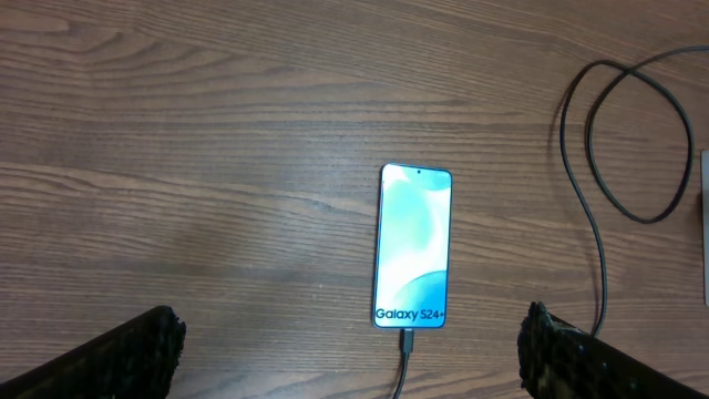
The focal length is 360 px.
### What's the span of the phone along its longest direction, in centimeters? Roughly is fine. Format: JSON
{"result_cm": 16}

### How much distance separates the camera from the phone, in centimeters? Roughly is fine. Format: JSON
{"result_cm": 35}

